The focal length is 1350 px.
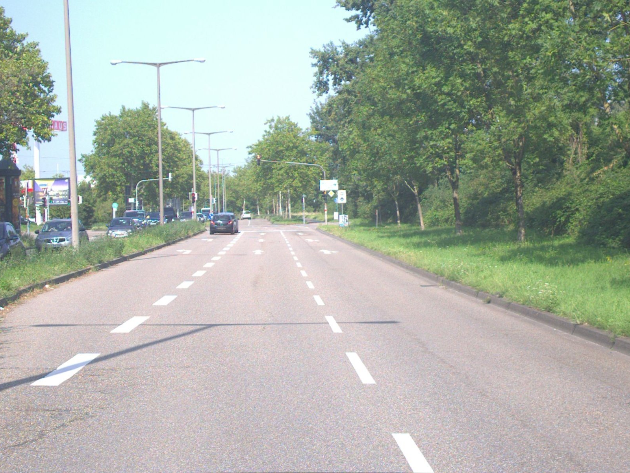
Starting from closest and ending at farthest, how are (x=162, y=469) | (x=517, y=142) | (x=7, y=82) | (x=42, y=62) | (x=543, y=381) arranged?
(x=162, y=469), (x=543, y=381), (x=517, y=142), (x=7, y=82), (x=42, y=62)

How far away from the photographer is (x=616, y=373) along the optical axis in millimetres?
13541

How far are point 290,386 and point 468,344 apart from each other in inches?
194

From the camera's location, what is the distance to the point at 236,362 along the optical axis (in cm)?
1444

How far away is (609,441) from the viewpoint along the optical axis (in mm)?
9400

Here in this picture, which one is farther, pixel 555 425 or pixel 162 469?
pixel 555 425

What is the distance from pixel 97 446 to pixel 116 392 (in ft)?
9.66

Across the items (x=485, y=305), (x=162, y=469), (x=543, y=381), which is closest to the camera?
(x=162, y=469)

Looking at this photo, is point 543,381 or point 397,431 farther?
point 543,381

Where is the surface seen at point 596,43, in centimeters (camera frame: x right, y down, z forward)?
(576, -391, 2759)

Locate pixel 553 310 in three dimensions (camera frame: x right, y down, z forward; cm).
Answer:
(360, 110, 2041)

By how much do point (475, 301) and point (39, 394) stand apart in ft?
48.6

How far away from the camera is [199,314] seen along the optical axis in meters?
21.8

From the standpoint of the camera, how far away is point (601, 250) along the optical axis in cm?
3651

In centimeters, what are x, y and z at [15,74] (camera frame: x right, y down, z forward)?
(-1244, -667, 5597)

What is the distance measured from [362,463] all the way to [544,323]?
1205 cm

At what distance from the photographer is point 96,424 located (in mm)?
10037

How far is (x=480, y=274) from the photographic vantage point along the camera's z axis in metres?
29.7

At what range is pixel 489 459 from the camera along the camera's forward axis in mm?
8618

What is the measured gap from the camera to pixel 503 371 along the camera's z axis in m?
13.7

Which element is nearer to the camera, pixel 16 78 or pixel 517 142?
pixel 517 142

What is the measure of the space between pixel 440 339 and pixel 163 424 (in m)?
7.78

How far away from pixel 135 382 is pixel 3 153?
62234 millimetres
